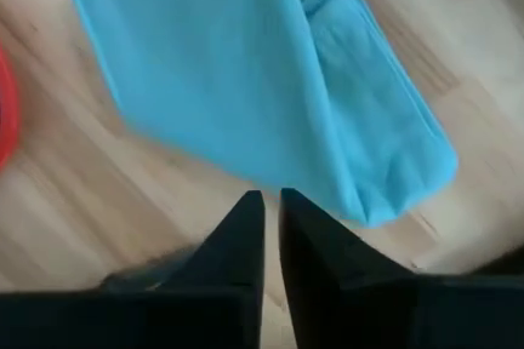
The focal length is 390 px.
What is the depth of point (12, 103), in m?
0.229
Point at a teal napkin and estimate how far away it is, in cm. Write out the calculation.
Pixel: (214, 29)
Edge pixels: (156, 140), (368, 11)
Span in pixels = √((368 − 156)² + (140 − 11)²) = 248 px
Real span ≈ 13.6 cm
Distance from the camera = focal length × real span / span in pixels = 390 × 13.6 / 248 = 21.4 cm
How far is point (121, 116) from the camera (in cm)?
23.5
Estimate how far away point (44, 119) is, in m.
0.252
